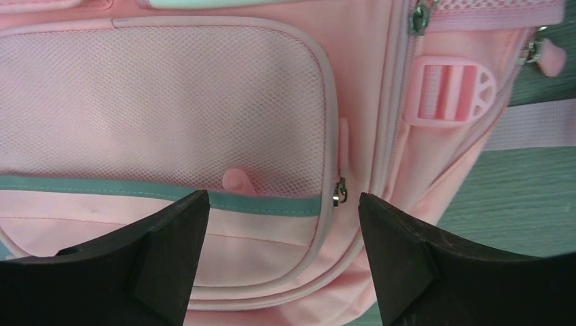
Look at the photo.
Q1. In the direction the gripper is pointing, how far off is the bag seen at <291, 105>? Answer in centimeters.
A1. 3.2 centimeters.

